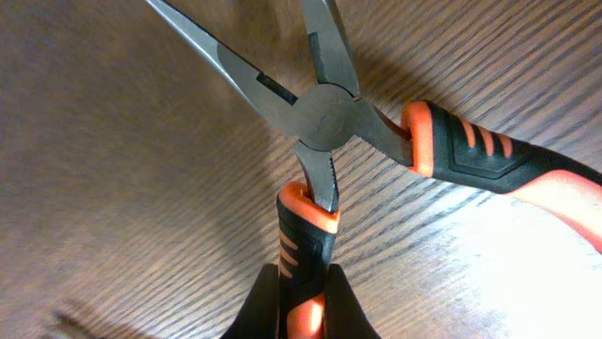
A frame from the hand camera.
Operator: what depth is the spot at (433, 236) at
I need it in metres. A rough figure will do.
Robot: About 0.13 m.
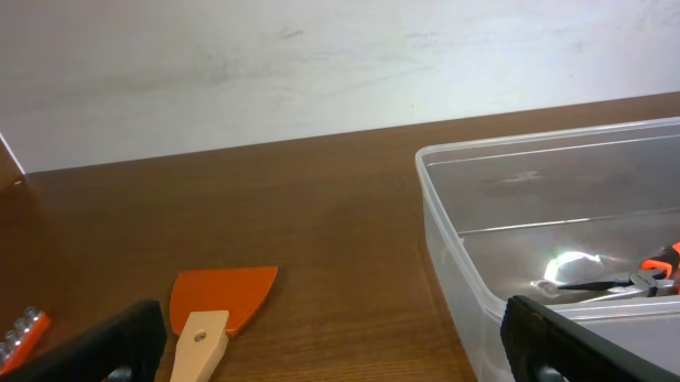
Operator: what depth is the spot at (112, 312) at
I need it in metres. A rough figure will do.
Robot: About 0.33 m.
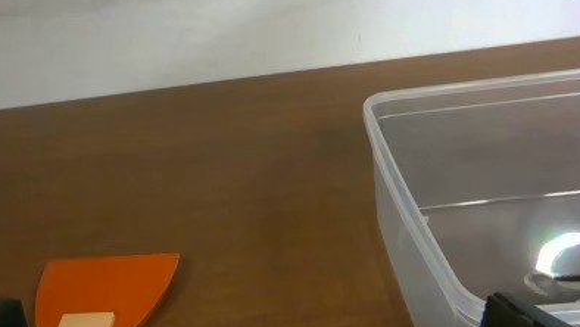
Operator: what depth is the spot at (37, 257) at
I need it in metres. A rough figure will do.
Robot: About 0.36 m.
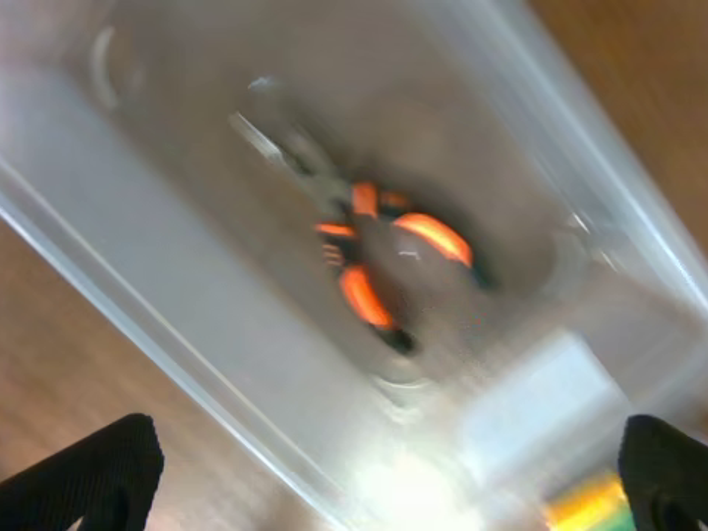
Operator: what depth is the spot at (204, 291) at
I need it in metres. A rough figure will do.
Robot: About 0.30 m.
